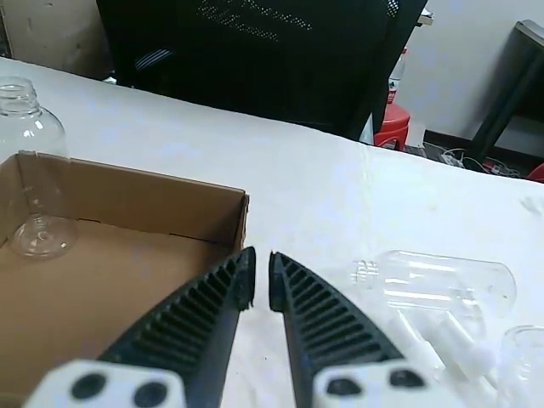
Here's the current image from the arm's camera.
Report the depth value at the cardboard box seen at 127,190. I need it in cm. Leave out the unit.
25.8
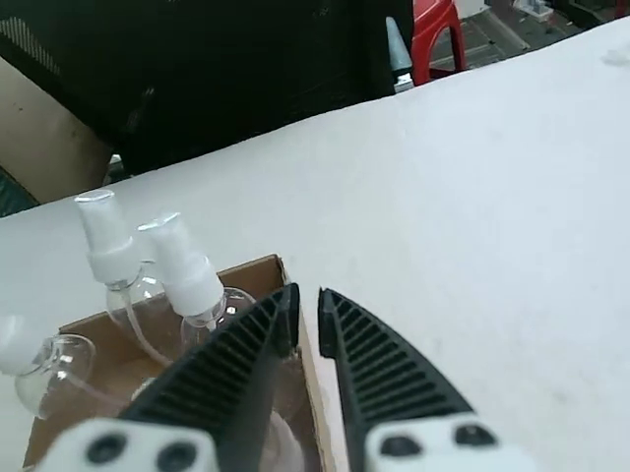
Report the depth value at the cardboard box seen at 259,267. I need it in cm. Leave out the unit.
31.7
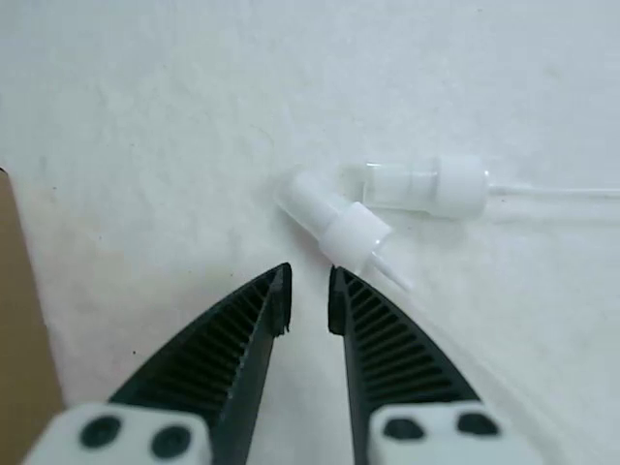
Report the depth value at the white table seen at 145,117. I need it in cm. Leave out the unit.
19.4
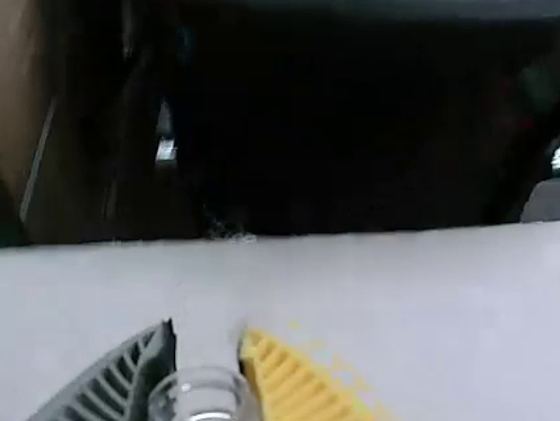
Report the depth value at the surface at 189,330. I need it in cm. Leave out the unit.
45.0
